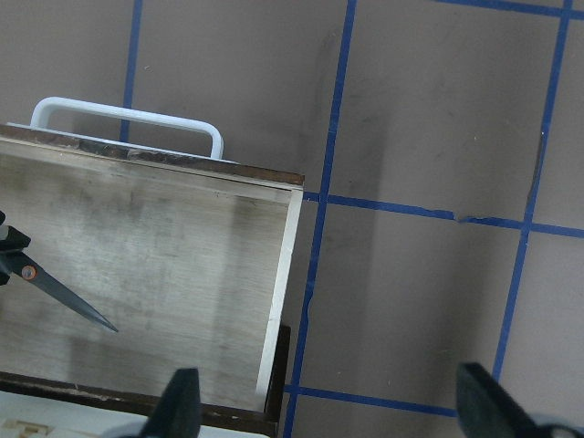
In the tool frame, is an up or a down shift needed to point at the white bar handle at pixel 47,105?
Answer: up
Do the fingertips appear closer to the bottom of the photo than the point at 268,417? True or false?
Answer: false
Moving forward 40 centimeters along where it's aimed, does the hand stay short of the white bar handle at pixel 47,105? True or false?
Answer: false
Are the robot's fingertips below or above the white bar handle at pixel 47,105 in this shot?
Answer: below
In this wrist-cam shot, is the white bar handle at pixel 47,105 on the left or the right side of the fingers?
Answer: left
